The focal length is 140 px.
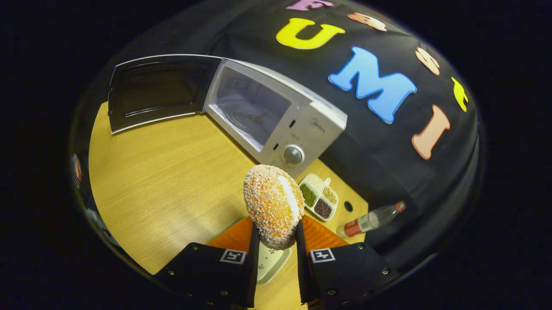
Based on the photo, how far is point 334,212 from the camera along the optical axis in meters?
0.382

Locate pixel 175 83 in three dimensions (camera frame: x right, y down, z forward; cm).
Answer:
(-28.2, -23.7, 24.8)

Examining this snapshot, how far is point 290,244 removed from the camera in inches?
4.10

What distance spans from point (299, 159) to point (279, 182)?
16.1 cm

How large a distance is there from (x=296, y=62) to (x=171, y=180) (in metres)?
0.673

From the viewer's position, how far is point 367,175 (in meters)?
0.517

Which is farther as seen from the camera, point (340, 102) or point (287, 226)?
point (340, 102)

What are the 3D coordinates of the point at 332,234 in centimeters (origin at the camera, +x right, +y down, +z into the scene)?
(4.5, 7.1, 8.8)

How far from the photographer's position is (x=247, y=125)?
0.425 metres

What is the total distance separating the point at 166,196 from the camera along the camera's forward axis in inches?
7.98

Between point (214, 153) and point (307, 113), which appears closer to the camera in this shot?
point (307, 113)

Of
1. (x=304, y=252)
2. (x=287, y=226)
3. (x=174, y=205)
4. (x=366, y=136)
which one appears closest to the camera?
(x=304, y=252)

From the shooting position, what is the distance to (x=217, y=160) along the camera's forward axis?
1.114ft

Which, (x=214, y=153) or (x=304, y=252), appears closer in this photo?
(x=304, y=252)

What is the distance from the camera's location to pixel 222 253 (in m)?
0.060

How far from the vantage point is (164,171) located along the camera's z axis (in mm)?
233

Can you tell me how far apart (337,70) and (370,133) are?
327 mm

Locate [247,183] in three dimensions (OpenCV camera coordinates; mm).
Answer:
(-29, 28, 129)

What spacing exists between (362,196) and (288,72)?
0.745 meters

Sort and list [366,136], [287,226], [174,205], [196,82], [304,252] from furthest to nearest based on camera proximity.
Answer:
[366,136] → [196,82] → [174,205] → [287,226] → [304,252]

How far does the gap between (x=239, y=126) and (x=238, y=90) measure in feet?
0.730

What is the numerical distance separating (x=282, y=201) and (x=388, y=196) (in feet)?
2.183

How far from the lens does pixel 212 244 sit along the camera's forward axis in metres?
0.074
